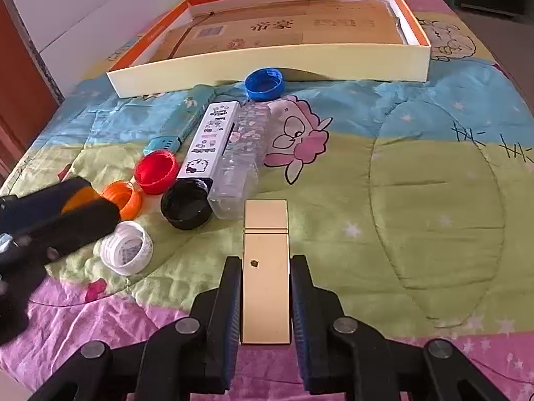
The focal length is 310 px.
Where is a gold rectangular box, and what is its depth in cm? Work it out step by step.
Position in the image: (266, 277)
Endpoints: (243, 272), (290, 272)
Apparent span = 290 - 243 = 47 px
Actual span ~ 1.8 cm
Distance from the camera = focal length * actual span / apparent span = 310 * 1.8 / 47 = 11.9 cm
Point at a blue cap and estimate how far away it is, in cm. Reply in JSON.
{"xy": [264, 84], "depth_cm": 24.7}
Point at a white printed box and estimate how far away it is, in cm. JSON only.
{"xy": [210, 140], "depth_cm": 20.4}
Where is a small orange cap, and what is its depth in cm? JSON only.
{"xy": [124, 198], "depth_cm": 19.0}
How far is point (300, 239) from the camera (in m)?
0.156
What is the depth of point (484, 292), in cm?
11.6
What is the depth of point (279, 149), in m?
0.200
